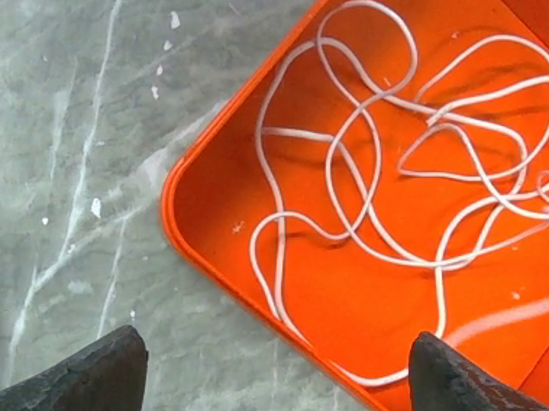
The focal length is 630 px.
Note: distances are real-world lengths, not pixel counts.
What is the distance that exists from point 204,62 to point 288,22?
0.133 feet

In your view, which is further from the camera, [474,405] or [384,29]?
[384,29]

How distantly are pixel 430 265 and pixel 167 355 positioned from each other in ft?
0.380

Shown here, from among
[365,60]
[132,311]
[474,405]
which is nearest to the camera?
[474,405]

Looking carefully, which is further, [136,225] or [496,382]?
[136,225]

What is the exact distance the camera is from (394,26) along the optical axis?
28.1 cm

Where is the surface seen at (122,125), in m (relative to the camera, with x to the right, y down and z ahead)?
(-0.060, -0.032, 0.257)

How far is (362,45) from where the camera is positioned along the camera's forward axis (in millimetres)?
277

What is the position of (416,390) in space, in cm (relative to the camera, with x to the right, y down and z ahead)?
(3.2, 4.1, 13.6)

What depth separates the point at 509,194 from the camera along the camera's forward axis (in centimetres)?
28.4

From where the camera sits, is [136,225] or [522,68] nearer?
[136,225]

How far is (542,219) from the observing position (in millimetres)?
286

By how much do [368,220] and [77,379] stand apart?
18.5 centimetres

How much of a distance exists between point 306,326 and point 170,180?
0.097 metres

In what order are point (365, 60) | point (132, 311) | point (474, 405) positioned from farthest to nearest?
point (365, 60), point (132, 311), point (474, 405)

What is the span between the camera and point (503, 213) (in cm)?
28.7

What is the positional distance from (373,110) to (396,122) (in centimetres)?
1.2

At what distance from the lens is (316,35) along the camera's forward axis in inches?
9.83

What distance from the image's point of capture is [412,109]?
275 mm

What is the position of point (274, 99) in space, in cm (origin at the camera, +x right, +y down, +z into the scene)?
(0.1, -4.4, 26.7)

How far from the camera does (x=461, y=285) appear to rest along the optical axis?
281mm

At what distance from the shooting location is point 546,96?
295 mm

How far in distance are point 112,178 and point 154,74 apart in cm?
4.6
